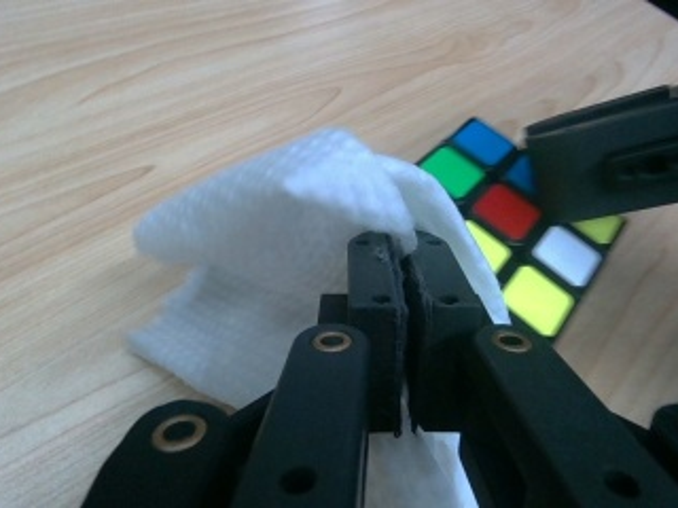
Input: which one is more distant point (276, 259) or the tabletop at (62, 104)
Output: The tabletop at (62, 104)
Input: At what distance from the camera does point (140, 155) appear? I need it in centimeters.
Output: 18.4 cm
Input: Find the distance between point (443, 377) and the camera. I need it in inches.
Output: 2.8 in
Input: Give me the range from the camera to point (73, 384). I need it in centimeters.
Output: 13.4 cm
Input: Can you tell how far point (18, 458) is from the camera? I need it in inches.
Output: 4.8 in
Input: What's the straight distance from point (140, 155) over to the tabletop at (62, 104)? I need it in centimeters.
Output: 4.3 cm
